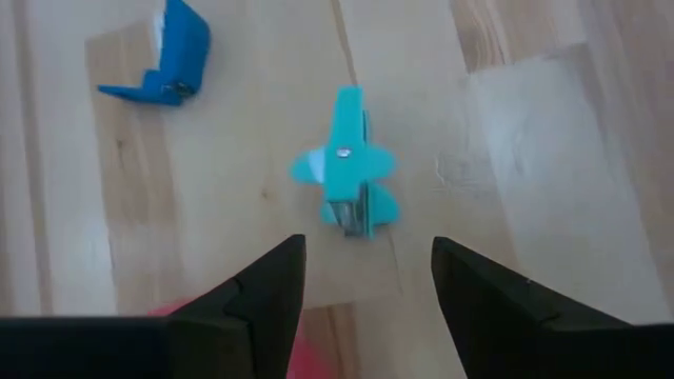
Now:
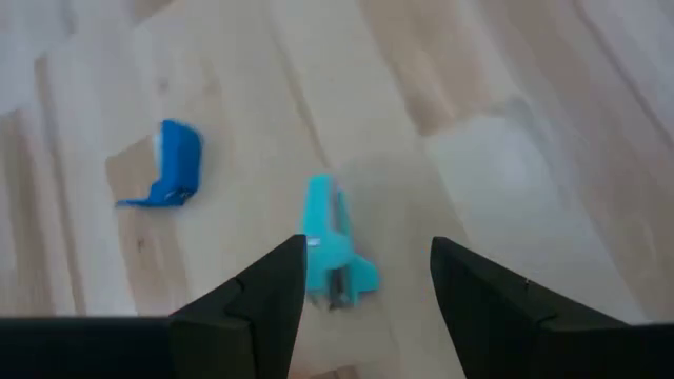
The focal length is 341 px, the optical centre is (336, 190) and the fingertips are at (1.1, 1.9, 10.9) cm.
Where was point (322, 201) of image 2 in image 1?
[360, 110]
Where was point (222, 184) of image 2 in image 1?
[226, 88]
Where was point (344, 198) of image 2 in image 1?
[371, 121]
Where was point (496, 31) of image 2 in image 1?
out of view
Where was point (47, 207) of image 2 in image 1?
[6, 83]
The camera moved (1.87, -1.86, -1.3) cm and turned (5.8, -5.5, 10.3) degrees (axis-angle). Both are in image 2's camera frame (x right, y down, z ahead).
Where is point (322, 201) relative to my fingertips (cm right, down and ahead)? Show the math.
Match in image 1: (360, 110)
Lens distortion: small
With the camera's turn undone = (360, 110) rotated by (-5.8, 5.5, -10.3) degrees = (381, 139)
Disparity in y = 139 - 201 = -62 px
Pixels from centre = 139 - 190 = -51 px
Depth = (focal length × move down - pixels from centre × move ahead) / disparity = (341 × (-1.86) - (-51) × (-1.3)) / (-62) = (-634.26 - 66.3) / (-62) = -700.56 / (-62) = 11.3 cm
Right of the camera = (x - centre x) × depth / focal length = (322 - 336) × 11.3 / 341 = -0.5 cm
Down from the camera = (y - centre y) × depth / focal length = (201 - 190) × 11.3 / 341 = 0.4 cm
From the fingertips = (right, down, depth) - fingertips = (-0.5, 0.4, 11.3) - (1.1, 1.9, 10.9) = (-1.6, -1.5, 0.4) cm
Is that point where the fingertips would close? maybe
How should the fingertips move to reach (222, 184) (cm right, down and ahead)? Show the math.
Match in image 1: (226, 88)
Lens distortion: small
With the camera's turn undone = (226, 88) rotated by (-5.8, 5.5, -10.3) degrees = (250, 144)
Disparity in y = 144 - 184 = -40 px
Pixels from centre = 144 - 190 = -46 px
Depth = (focal length × move down - pixels from centre × move ahead) / disparity = (341 × (-1.86) - (-46) × (-1.3)) / (-40) = (-634.26 - 59.8) / (-40) = -694.06 / (-40) = 17.4 cm
Right of the camera = (x - centre x) × depth / focal length = (222 - 336) × 17.4 / 341 = -5.8 cm
Down from the camera = (y - centre y) × depth / focal length = (184 - 190) × 17.4 / 341 = -0.3 cm
From the fingertips = (right, down, depth) - fingertips = (-5.8, -0.3, 17.4) - (1.1, 1.9, 10.9) = (-6.9, -2.2, 6.5) cm
Is that point where the fingertips would close? no
